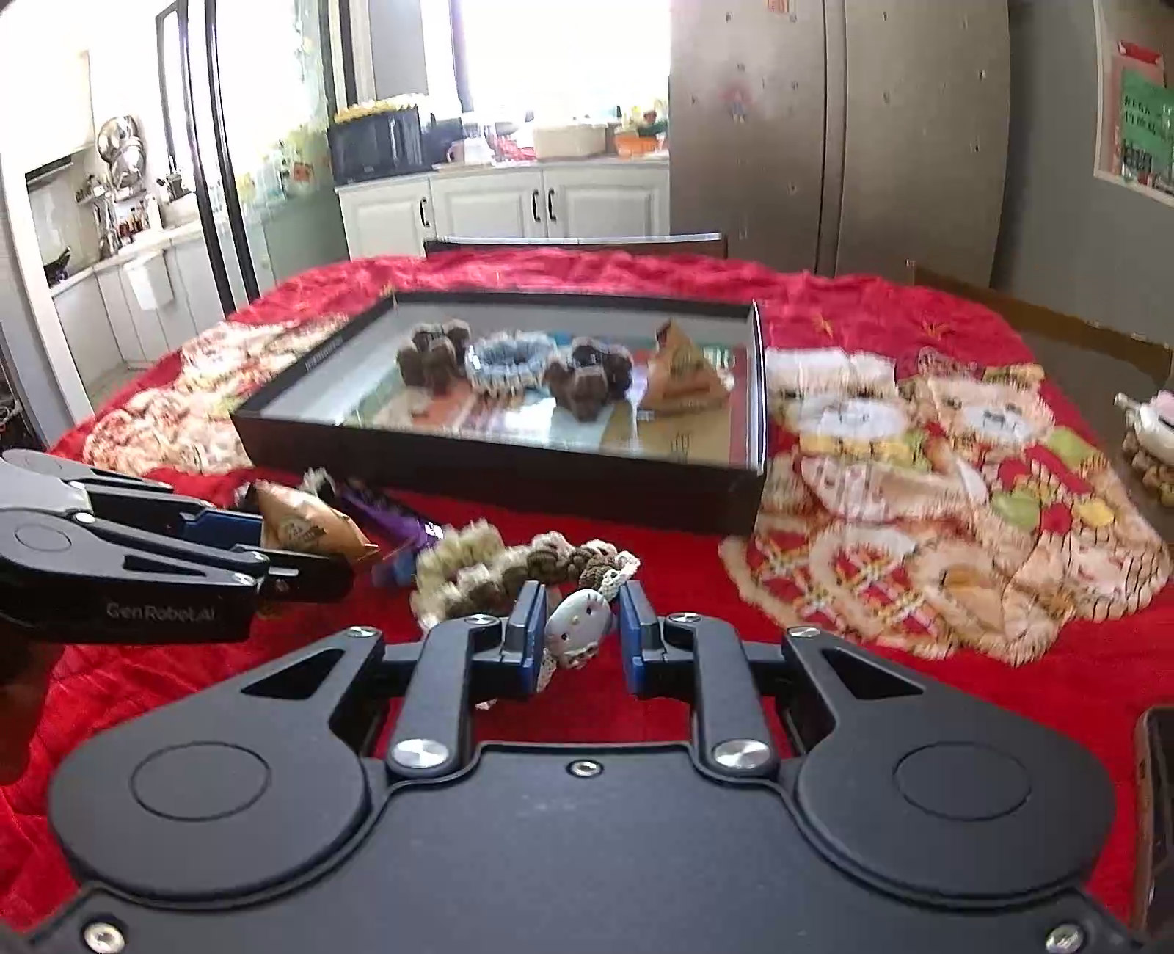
If I push the brown cone-shaped snack packet at (x=303, y=525) from its right side, will it move away from the centre or toward the centre of the photo?
Away from the centre.
Would the brown cone-shaped snack packet at (x=303, y=525) be cut away before the middle if you cropped the photo bit by bit from its right side?
No.
